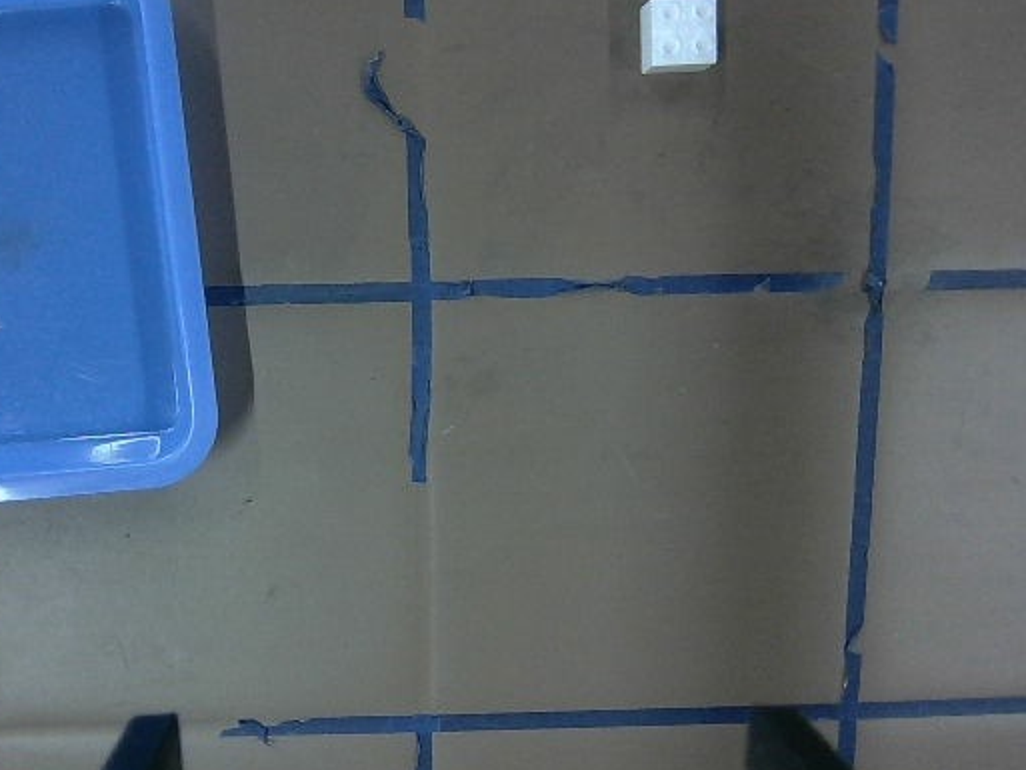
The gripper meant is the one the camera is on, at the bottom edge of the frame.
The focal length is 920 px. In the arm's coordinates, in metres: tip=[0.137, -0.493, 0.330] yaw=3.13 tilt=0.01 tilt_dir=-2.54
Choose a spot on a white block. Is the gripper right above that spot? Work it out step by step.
White block: pixel (677, 25)
Where the gripper would land: (411, 450)
Gap right in the image ≈ 0.129 m
Gap up in the image ≈ 0.209 m
Image right, in the arm's axes = (cos(yaw), sin(yaw)) = (cos(3.13), sin(3.13)) = (-1.000, 0.012)
Image up, in the arm's axes = (-sin(yaw), cos(yaw)) = (-0.012, -1.000)
Move = gap right × image right + gap up × image up = 0.129 × (-1.000, 0.012) + 0.209 × (-0.012, -1.000) = (-0.132, -0.207) m
Goal = tip + move = (0.137, -0.493) + (-0.132, -0.207) = (0.005, -0.700) m
Length of the move = √((-0.132)² + (-0.207)²) = 0.246 m
Lined up (within 0.02 m)? 0.246 ≥ 0.02, so no
